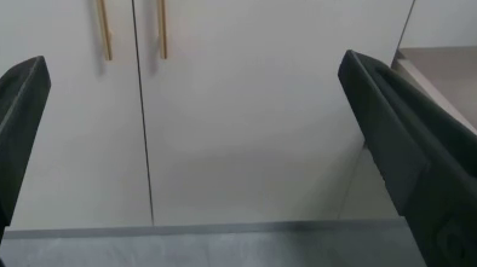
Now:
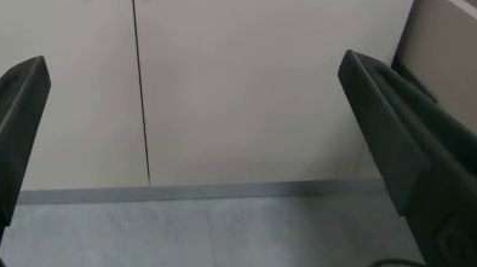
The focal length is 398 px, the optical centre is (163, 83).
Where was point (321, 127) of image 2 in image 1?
[309, 176]
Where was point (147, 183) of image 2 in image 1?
[150, 223]
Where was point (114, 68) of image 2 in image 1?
[122, 130]
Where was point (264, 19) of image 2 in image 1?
[256, 91]
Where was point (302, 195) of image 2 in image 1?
[294, 230]
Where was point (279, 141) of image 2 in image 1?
[270, 188]
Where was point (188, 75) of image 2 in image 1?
[188, 136]
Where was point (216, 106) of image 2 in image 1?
[213, 160]
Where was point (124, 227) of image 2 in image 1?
[129, 261]
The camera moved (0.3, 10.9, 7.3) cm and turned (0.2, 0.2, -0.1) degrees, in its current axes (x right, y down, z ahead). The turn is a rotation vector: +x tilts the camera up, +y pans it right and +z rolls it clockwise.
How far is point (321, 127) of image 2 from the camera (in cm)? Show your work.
Match in image 1: (309, 176)
Lens distortion: small
Corrected for the turn = (309, 176) rotated by (-0.2, -0.2, 0.1) degrees = (307, 178)
Shift in y = 178 − 127 = 51 px
Pixels from centre = 178 − 83 = 95 px
Depth = (focal length × move down − pixels from centre × move ahead) / shift = (398 × 10.9 − 95 × 7.3) / 51 = (4338.2 − 693.5) / 51 = 3644.7 / 51 = 71.5 cm
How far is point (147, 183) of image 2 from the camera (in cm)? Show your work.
Match in image 1: (150, 223)
Lens distortion: small
Corrected for the turn = (150, 223) rotated by (-0.2, -0.2, 0.1) degrees = (148, 225)
Shift in y = 225 − 183 = 42 px
Pixels from centre = 225 − 83 = 142 px
Depth = (focal length × move down − pixels from centre × move ahead) / shift = (398 × 10.9 − 142 × 7.3) / 42 = (4338.2 − 1036.6) / 42 = 3301.6 / 42 = 78.6 cm
